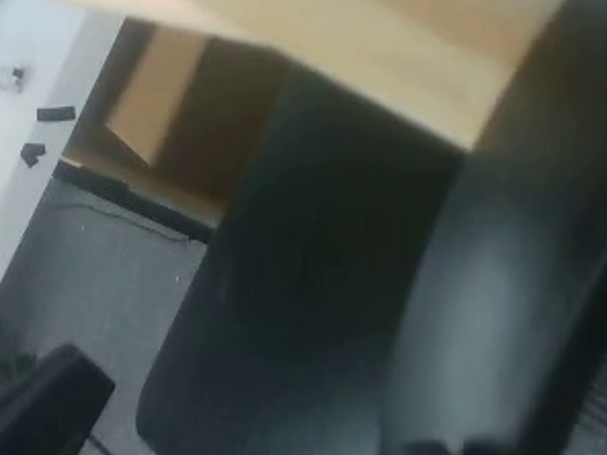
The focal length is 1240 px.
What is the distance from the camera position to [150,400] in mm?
809

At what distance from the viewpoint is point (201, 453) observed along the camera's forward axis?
2.385ft

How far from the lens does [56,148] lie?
1.021 metres

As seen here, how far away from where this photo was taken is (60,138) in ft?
3.350

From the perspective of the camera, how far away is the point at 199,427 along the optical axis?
740 millimetres

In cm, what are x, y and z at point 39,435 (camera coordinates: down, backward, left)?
(7.3, -43.2, 9.3)

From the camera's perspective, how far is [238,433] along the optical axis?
2.299 feet

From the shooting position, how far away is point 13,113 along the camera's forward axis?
1074mm

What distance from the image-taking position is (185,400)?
772 mm

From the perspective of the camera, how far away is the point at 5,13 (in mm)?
1233
